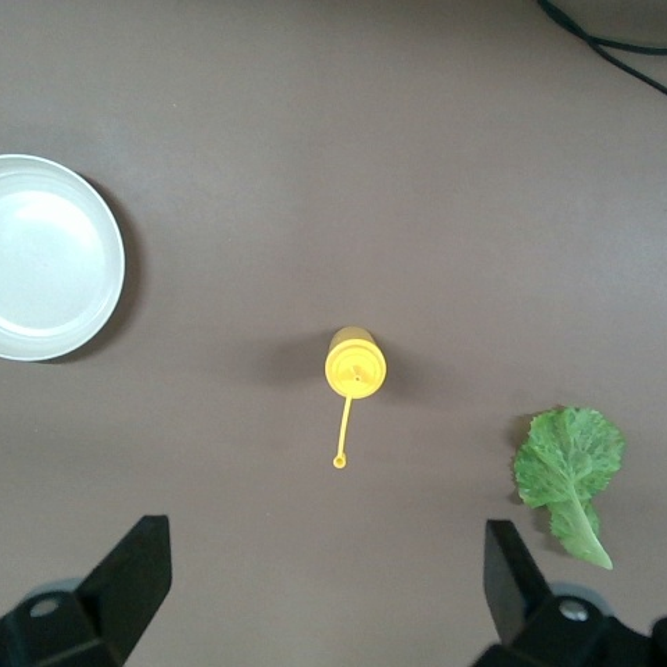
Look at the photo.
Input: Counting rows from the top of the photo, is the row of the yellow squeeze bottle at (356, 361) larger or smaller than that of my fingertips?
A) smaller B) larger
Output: A
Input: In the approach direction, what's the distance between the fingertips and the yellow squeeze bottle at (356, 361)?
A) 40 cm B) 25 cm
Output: B
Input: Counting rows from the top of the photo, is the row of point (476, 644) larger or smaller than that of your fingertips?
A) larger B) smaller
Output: A
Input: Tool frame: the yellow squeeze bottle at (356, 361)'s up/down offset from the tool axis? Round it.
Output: 1 cm up
